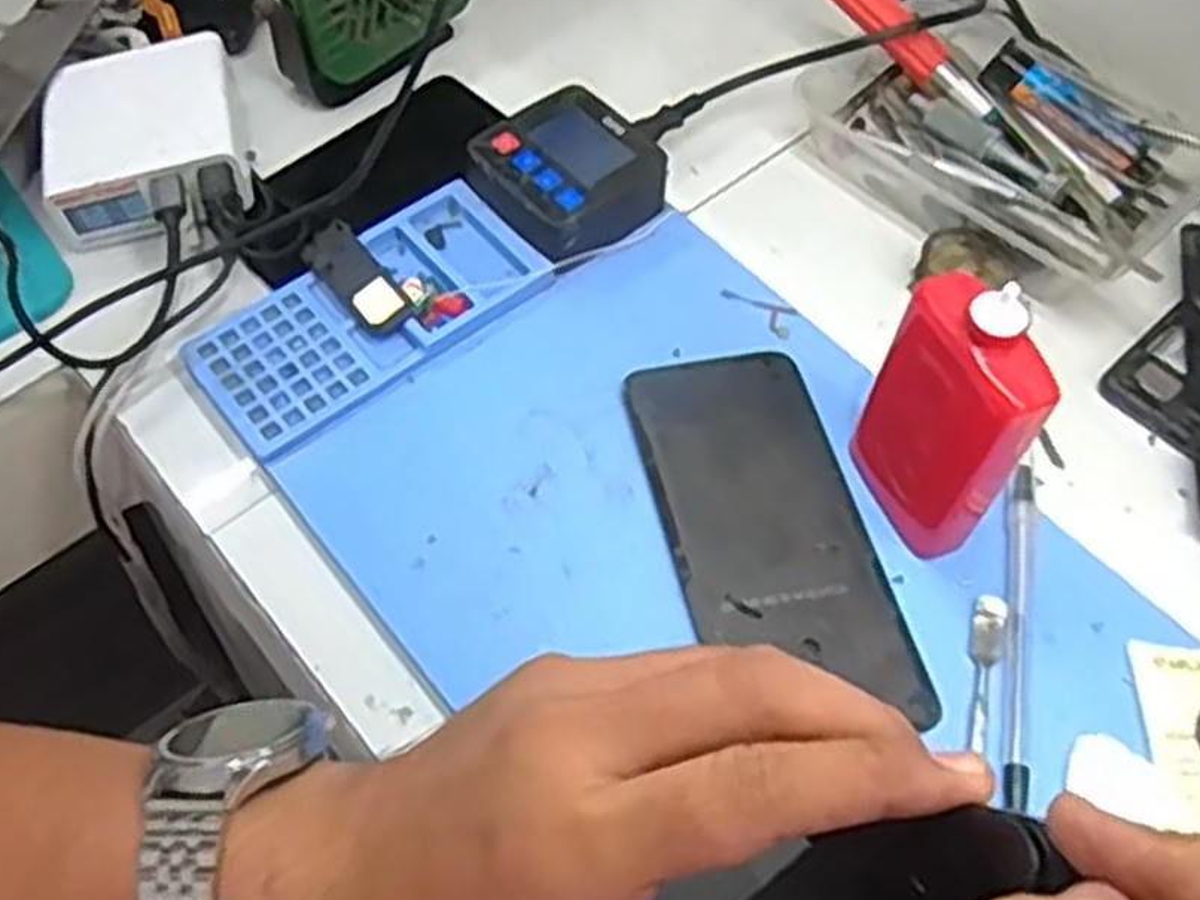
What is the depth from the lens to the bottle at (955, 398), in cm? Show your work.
Edges: (1018, 289), (910, 552)
Actual size across the line of sight ≈ 9.8 cm
Apparent size = √((1018 - 910)² + (552 - 289)²) = 284 px
Focal length ≈ 1150 px
Depth = focal length · actual size / apparent size = 1150 · 9.8 / 284 = 39.7 cm
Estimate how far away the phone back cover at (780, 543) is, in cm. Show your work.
Edges: (758, 354), (918, 732)
Actual size across the line of sight ≈ 15.4 cm
Apparent size = √((918 - 758)² + (732 - 354)²) = 410 px
Depth = focal length · actual size / apparent size = 1150 · 15.4 / 410 = 43.2 cm
